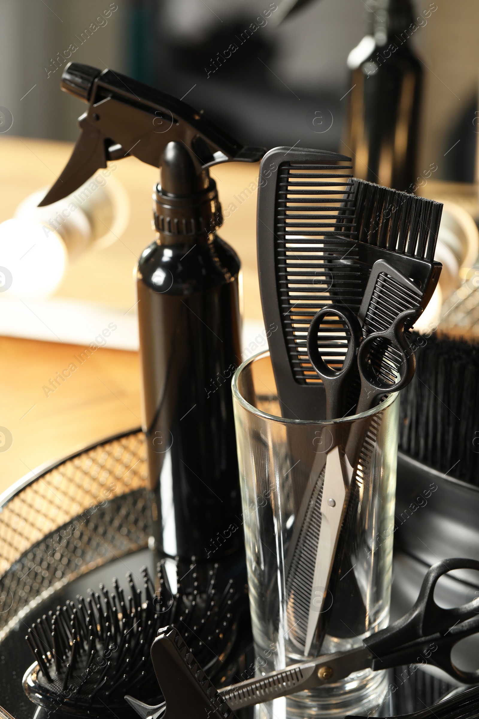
larger object among the black spray bottle near 177,308 and the scissor handle ring near 398,344? Reply in plain English.
=> It'd be the black spray bottle.
Grasp planning: width of the scissor handle ring near 398,344? Reply in plain English.
=> The scissor handle ring near 398,344: about 23 mm.
From end to end, how long is the comb teeth near 316,258? Reply in plain English.
=> 95 mm end to end.
Depth-wise, which is further back, the scissor handle ring near 398,344 or the black spray bottle near 177,308? Reply in plain English.
=> The black spray bottle.
the spray nozzle near 142,134, width
Reply in plain English.
=> Somewhere near 34 mm.
